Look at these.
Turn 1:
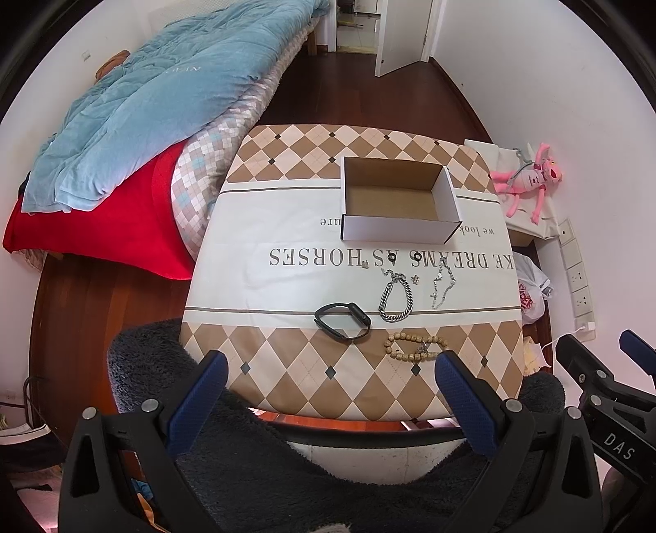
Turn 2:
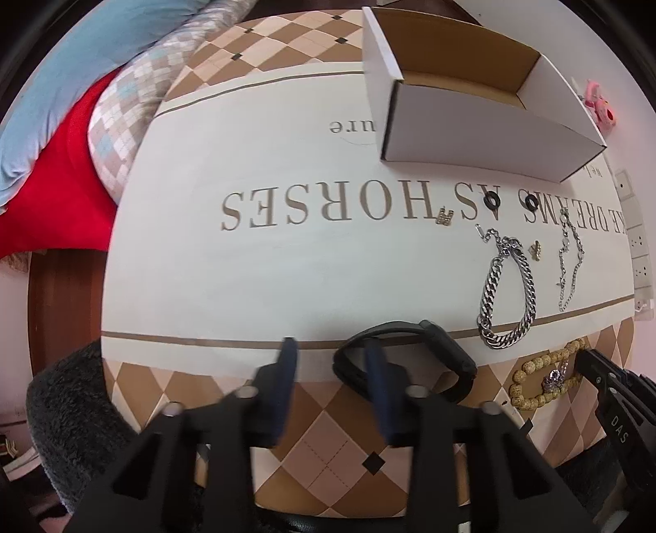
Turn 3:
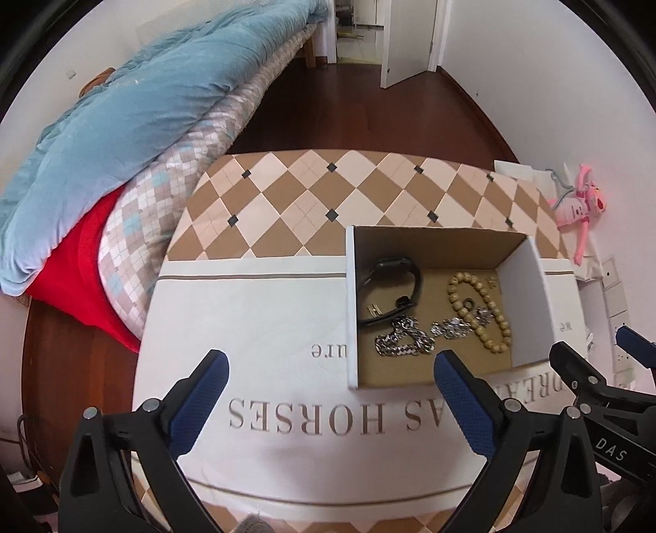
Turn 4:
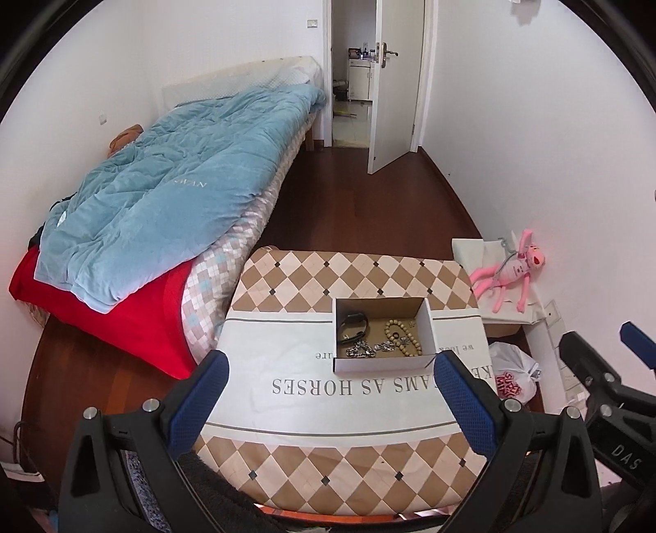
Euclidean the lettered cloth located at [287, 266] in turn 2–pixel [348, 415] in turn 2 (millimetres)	99
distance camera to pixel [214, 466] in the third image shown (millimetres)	176
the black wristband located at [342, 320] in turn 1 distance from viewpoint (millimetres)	359
